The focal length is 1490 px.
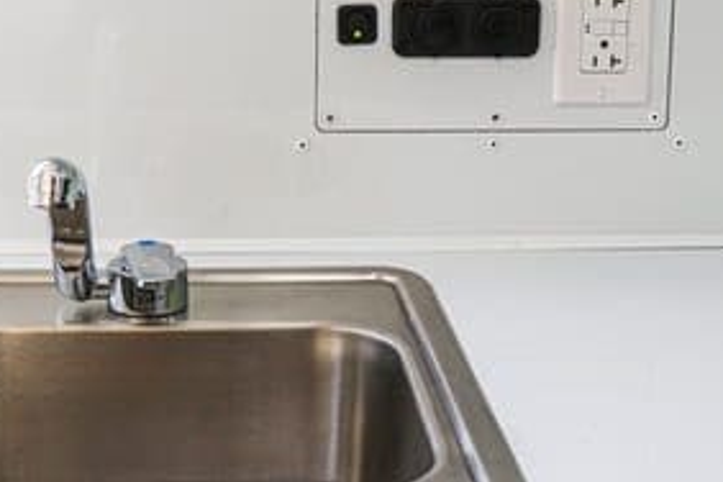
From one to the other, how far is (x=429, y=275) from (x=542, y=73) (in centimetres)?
21

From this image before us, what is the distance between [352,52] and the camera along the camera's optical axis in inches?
52.4

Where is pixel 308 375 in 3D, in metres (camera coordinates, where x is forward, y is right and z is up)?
(1.21, -0.04, -0.11)

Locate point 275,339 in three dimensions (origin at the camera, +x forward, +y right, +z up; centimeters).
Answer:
(119, -7, -8)

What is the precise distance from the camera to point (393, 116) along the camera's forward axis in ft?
4.43

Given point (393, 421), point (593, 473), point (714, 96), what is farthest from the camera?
point (714, 96)

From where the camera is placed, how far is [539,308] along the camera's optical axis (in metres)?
1.25

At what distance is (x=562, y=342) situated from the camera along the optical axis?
1172 mm

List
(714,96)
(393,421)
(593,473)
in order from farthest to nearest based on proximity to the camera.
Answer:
(714,96), (393,421), (593,473)

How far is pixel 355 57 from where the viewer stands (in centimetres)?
133

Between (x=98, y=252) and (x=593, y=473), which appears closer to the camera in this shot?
(x=593, y=473)

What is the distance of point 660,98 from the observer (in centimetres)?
139

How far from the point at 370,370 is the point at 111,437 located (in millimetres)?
217

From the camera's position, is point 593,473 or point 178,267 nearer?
point 593,473

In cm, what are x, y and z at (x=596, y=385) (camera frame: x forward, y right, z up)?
(108, 16, -10)

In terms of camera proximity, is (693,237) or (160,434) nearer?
(160,434)

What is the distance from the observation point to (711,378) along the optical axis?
1104 millimetres

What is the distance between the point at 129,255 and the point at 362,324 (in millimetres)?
194

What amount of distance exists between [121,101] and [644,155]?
0.48 meters

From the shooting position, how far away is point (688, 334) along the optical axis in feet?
3.95

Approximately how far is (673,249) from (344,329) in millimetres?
386

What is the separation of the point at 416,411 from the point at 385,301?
0.19 metres

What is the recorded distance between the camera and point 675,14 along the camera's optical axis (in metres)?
1.37
